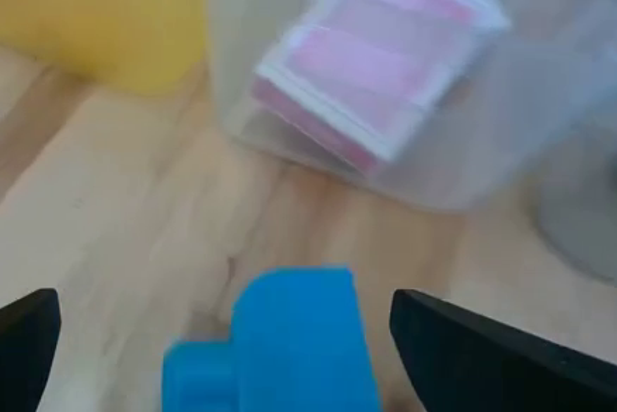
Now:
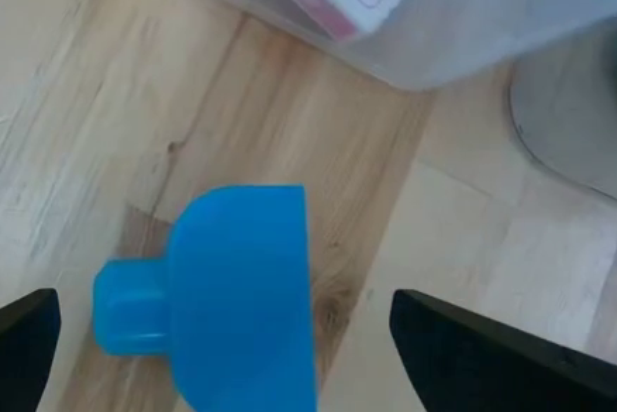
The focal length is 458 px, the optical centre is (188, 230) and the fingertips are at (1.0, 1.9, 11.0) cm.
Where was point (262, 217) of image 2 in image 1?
[314, 290]
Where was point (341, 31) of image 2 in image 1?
[364, 164]
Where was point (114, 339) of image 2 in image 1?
out of view
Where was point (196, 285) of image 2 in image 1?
[259, 348]
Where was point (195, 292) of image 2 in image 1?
[258, 355]
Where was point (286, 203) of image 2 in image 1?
[335, 282]
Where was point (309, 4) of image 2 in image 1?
[333, 145]
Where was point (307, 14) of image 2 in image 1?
[335, 155]
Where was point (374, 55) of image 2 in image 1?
[400, 183]
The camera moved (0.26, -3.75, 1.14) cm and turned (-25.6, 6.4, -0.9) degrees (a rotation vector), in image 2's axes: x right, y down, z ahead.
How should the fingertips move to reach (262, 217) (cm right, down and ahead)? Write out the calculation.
Match in image 1: (314, 290)
Lens distortion: small
With the camera's turn undone = (314, 290) rotated by (25.6, -6.4, 0.9) degrees = (264, 83)
Parallax in y = 83 - 217 = -134 px
Pixels from centre = 83 - 230 = -147 px
Depth = (focal length * move down - pixels from centre * move ahead) / parallax = (458 * (-3.75) - (-147) * 1.14) / (-134) = (-1717.5 - (-167.58)) / (-134) = -1549.92 / (-134) = 11.6 cm
Right of the camera = (x - centre x) * depth / focal length = (262 - 188) * 11.6 / 458 = 1.9 cm
Down from the camera = (y - centre y) * depth / focal length = (217 - 230) * 11.6 / 458 = -0.3 cm
Offset = (right, down, depth) - fingertips = (1.9, -0.3, 11.6) - (1.0, 1.9, 11.0) = (0.9, -2.2, 0.6) cm
Between the fingers? no
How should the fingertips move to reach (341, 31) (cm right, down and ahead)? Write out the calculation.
Match in image 1: (364, 164)
Lens distortion: small
With the camera's turn undone = (364, 164) rotated by (25.6, -6.4, 0.9) degrees = (336, -66)
Parallax in y = -66 - 31 = -97 px
Pixels from centre = -66 - 230 = -296 px
Depth = (focal length * move down - pixels from centre * move ahead) / parallax = (458 * (-3.75) - (-296) * 1.14) / (-97) = (-1717.5 - (-337.44)) / (-97) = -1380.06 / (-97) = 14.2 cm
Right of the camera = (x - centre x) * depth / focal length = (341 - 188) * 14.2 / 458 = 4.7 cm
Down from the camera = (y - centre y) * depth / focal length = (31 - 230) * 14.2 / 458 = -6.2 cm
Offset = (right, down, depth) - fingertips = (4.7, -6.2, 14.2) - (1.0, 1.9, 11.0) = (3.7, -8.1, 3.2) cm
Between the fingers? no
